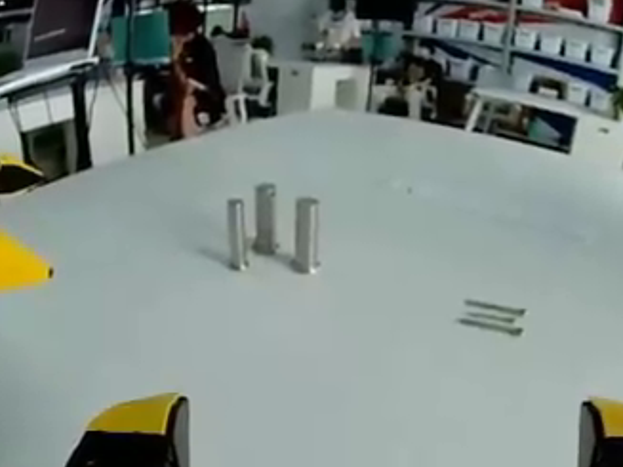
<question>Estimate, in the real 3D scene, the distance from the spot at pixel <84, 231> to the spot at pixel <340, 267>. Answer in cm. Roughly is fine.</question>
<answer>~29 cm</answer>
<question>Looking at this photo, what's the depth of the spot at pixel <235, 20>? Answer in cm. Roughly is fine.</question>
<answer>~563 cm</answer>
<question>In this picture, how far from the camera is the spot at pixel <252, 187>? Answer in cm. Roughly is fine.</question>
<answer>~54 cm</answer>
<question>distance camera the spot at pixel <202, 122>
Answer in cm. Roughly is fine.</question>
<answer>~237 cm</answer>
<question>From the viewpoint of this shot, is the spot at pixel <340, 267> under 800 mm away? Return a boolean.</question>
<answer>true</answer>
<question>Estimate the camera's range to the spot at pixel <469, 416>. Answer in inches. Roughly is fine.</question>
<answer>~8 in</answer>
